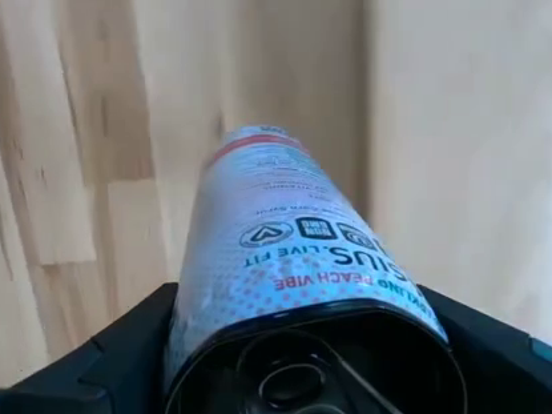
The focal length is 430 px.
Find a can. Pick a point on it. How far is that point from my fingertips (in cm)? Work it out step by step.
Where the fingertips would meet: at (306, 302), depth ≈ 10.9 cm
Can: at (314, 381), depth ≈ 7.4 cm
Forward = object depth − fingertip depth = 7.4 − 10.9 = -3.5 cm
Right of the fingertips ≈ -0.2 cm
Down from the fingertips ≈ 0.8 cm
Distance = √(forward² + right² + down²) = √((-3.5)² + (-0.2)² + 0.8²) = 3.6 cm
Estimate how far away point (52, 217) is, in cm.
26.4
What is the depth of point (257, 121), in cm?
25.7
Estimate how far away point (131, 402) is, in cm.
6.8
